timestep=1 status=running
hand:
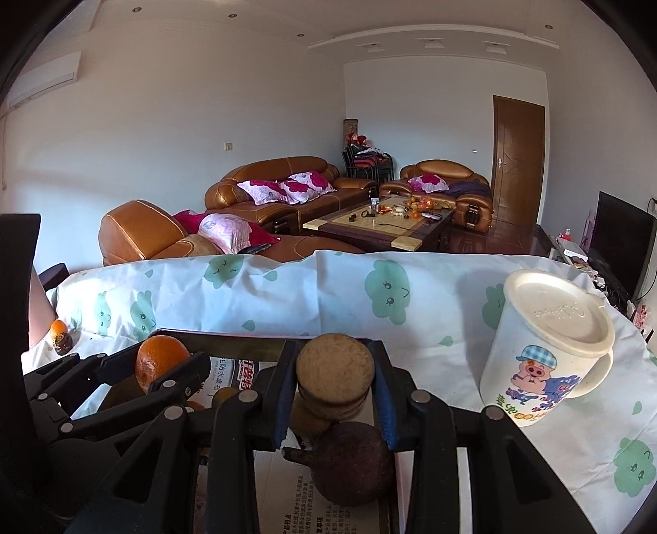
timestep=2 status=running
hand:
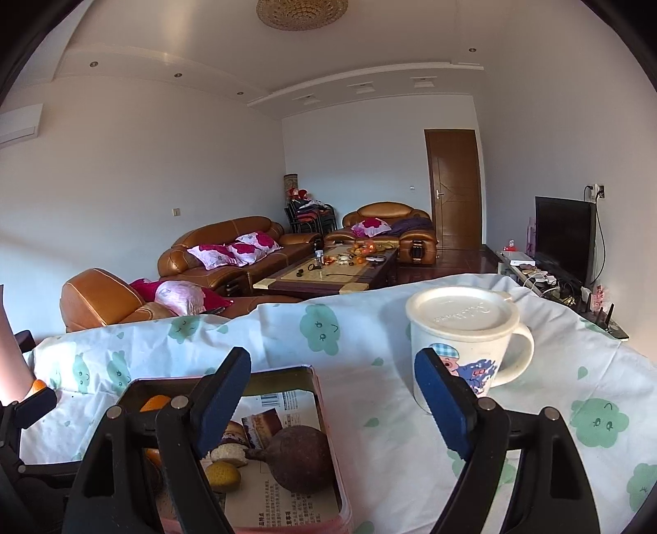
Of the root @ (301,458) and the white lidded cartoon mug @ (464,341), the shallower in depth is the root.
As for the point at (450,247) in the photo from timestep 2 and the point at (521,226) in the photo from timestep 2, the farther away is the point at (450,247) in the photo from timestep 2.
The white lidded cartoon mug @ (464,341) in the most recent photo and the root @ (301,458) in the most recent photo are 0.4 ft apart.
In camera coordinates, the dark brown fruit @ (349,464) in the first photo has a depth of 0.3 ft.
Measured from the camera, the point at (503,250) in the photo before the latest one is 7.9 ft away.
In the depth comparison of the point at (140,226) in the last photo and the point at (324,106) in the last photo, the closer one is the point at (140,226) in the last photo.
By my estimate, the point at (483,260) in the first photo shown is 0.8 ft from the camera.
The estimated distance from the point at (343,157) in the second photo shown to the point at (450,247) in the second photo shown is 8.0 ft.
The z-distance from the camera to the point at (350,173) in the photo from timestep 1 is 12.4 ft.
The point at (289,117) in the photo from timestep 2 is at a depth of 13.3 ft.
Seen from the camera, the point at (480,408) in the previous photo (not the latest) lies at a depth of 0.5 ft.
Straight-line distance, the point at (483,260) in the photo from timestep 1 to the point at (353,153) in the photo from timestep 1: 13.3 ft.
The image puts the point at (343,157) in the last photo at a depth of 13.2 ft.
